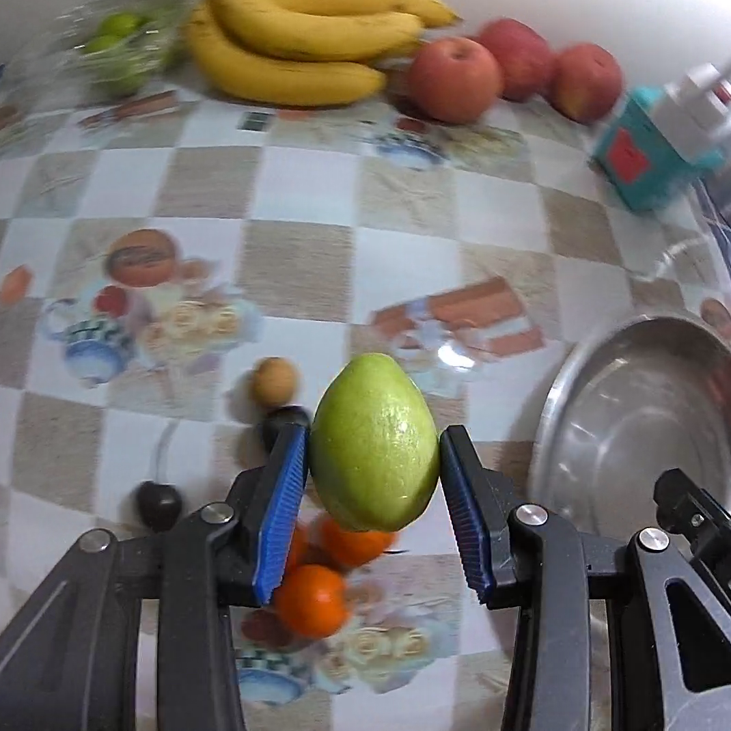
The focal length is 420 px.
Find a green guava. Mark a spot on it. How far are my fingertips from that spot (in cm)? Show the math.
Where the fingertips would meet: pixel (367, 433), depth ≈ 13.1 cm
Green guava: pixel (374, 451), depth ≈ 10.2 cm
Forward = object depth − fingertip depth = 10.2 − 13.1 = -2.9 cm
Right of the fingertips ≈ 0.2 cm
Down from the fingertips ≈ -0.3 cm
Total distance = √(forward² + right² + down²) = √((-2.9)² + 0.2² + (-0.3)²) = 2.9 cm
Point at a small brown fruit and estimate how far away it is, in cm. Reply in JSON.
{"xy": [274, 381], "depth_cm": 19.6}
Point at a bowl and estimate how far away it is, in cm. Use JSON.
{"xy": [656, 438], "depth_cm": 23.0}
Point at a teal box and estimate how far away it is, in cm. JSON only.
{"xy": [642, 158], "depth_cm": 26.5}
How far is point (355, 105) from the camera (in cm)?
30.2
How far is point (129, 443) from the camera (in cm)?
19.5
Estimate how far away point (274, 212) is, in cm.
25.3
